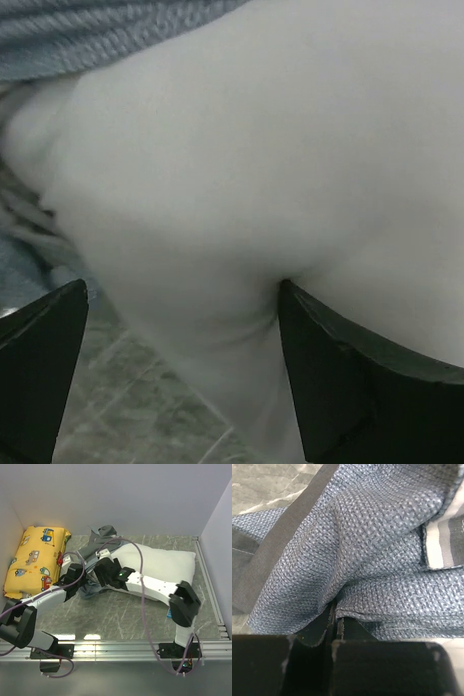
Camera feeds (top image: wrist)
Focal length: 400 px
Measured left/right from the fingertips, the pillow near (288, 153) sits 3 centimeters right.
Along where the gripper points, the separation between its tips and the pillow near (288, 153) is 2 centimeters.
